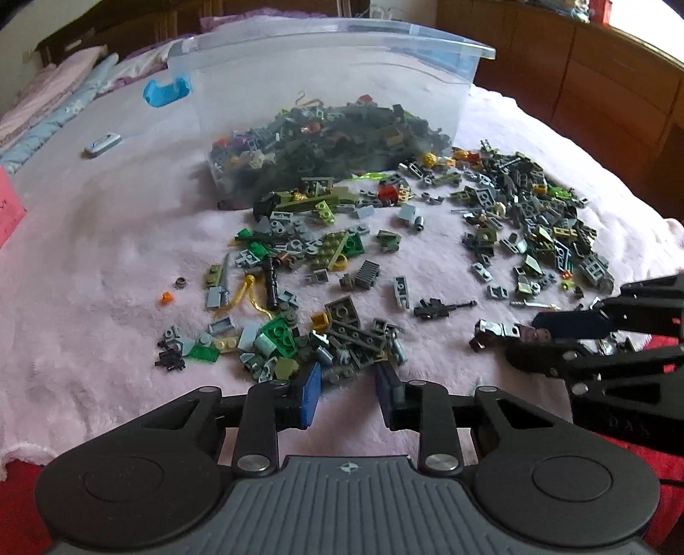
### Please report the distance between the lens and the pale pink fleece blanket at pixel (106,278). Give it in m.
0.194 meters

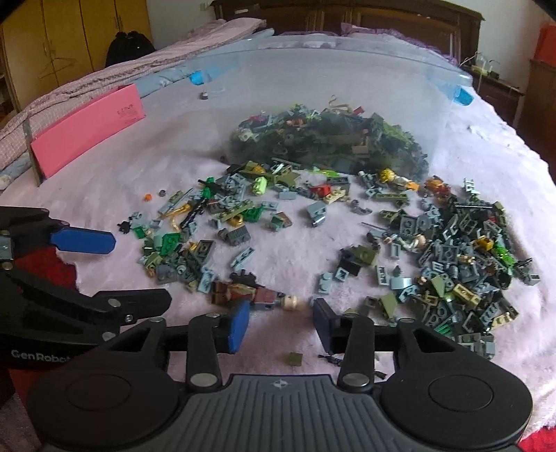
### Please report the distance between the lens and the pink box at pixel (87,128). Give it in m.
0.399 meters

